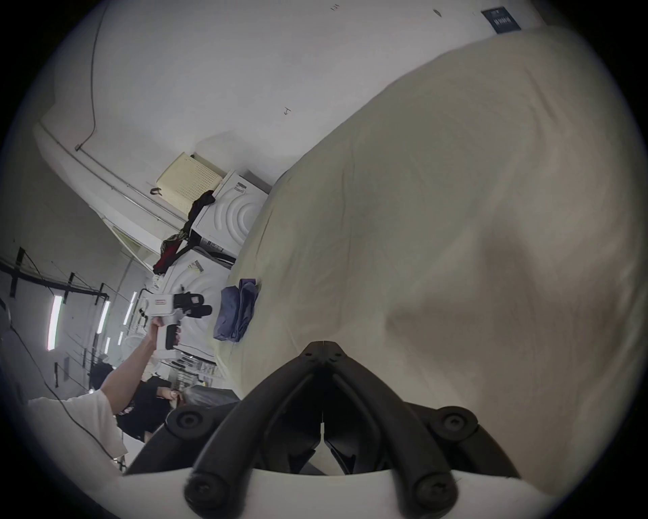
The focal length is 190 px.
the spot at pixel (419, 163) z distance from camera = 22.2 centimetres
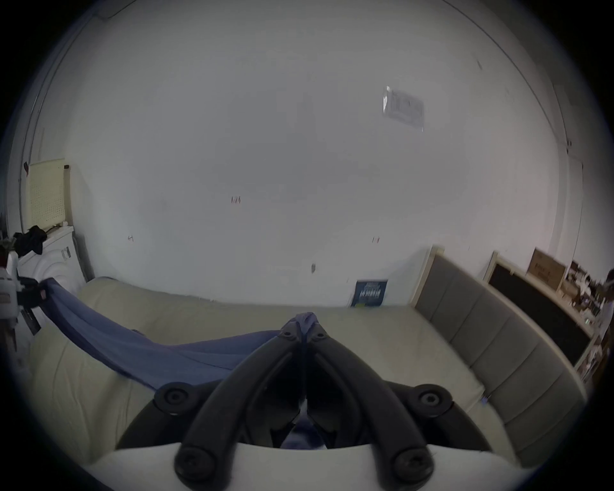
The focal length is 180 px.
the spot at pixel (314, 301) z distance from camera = 86.0 centimetres
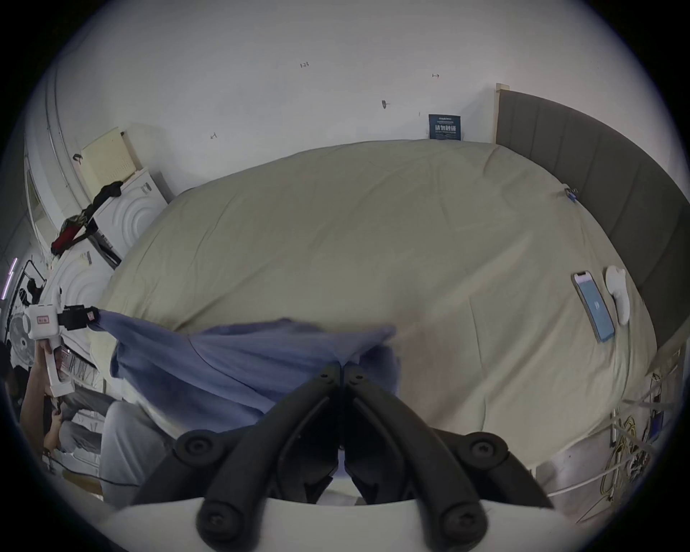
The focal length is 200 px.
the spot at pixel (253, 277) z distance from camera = 35.5 centimetres
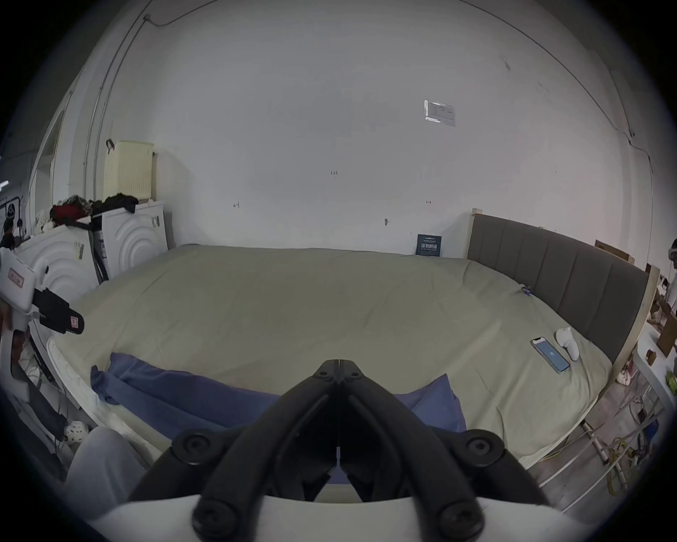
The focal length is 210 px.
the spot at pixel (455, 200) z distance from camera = 116.4 centimetres
